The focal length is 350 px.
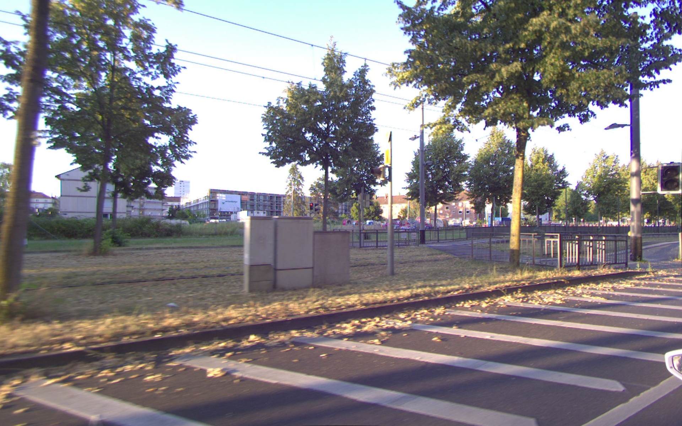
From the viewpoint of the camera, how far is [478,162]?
43.0m

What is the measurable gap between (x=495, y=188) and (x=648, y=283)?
1474 inches

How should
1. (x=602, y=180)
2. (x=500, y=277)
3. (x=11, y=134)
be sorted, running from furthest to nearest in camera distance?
(x=602, y=180) → (x=500, y=277) → (x=11, y=134)

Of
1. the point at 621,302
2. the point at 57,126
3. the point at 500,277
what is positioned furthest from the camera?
the point at 57,126

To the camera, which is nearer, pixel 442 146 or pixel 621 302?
pixel 621 302

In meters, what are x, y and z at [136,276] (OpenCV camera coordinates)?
(-4.68, 1.32, 7.89)

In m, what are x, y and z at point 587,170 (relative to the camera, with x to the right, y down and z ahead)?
(23.72, -4.24, 33.97)

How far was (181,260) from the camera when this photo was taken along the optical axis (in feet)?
36.7

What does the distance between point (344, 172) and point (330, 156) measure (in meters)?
11.2

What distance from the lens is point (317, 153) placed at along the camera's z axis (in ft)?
59.6

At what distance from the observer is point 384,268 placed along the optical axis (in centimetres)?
943

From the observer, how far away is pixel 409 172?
39.7m

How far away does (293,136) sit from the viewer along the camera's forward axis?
58.6 feet

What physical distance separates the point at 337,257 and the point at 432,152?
32.8m

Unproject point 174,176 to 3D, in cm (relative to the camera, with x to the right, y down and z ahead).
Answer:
(-1221, -269, 2522)

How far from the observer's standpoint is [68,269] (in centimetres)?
878

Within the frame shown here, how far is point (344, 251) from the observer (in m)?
7.42

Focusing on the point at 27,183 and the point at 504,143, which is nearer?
the point at 27,183

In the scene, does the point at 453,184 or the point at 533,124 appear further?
the point at 453,184

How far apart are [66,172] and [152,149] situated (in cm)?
6243

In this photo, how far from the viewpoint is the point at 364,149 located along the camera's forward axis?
59.8 ft

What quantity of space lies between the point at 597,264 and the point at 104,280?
12504 mm

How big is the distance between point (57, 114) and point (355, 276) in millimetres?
13653
